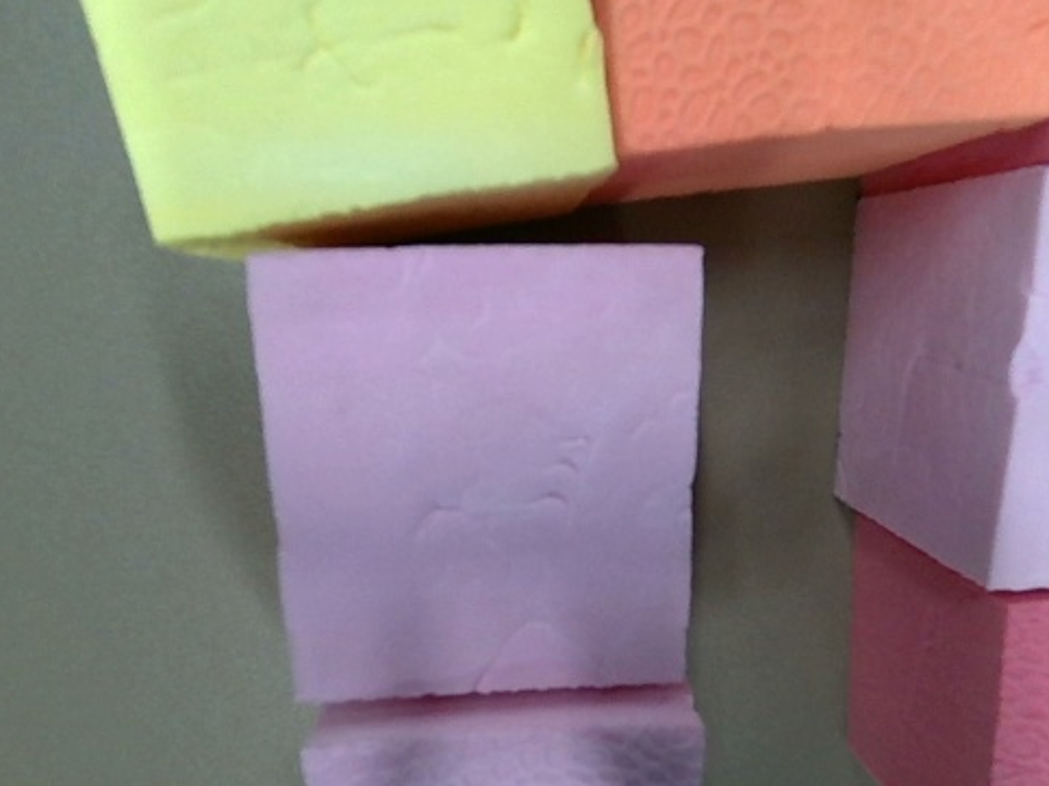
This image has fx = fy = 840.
Input: When passing the yellow cube @ x=292, y=120 over to the pink foam cube @ x=485, y=407, does the object travel rightward in the photo?
Output: yes
Input: In a Ken Burns effect going from the yellow cube @ x=292, y=120 to the pink foam cube @ x=485, y=407, does the view drift left or right?
Output: right
